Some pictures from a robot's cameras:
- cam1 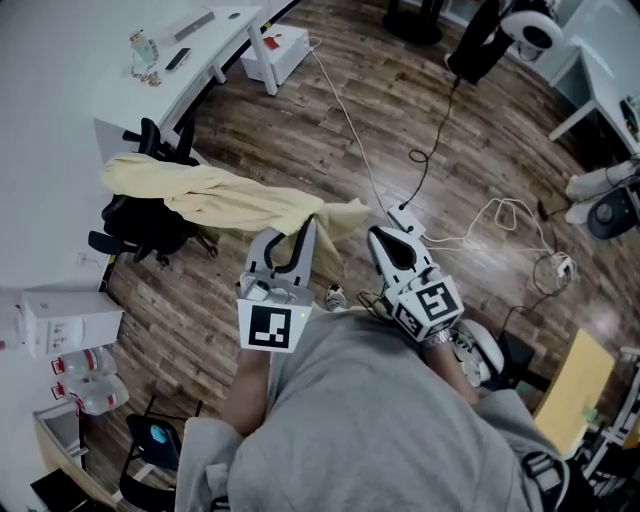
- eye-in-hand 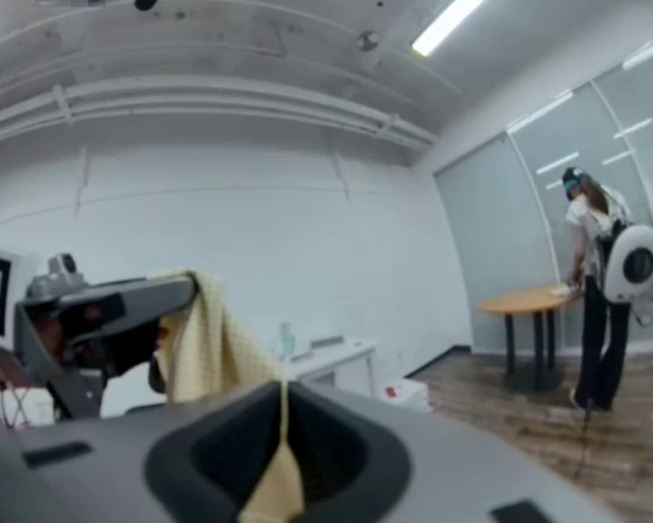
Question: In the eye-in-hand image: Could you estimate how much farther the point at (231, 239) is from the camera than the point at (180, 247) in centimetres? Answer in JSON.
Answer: {"result_cm": 21}

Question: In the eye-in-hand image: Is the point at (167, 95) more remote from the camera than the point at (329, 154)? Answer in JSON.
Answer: {"result": false}

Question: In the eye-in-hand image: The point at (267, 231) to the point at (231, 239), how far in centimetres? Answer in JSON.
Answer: {"result_cm": 32}

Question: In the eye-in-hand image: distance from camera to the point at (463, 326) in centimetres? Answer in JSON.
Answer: {"result_cm": 265}

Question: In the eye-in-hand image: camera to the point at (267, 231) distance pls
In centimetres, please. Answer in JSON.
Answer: {"result_cm": 177}

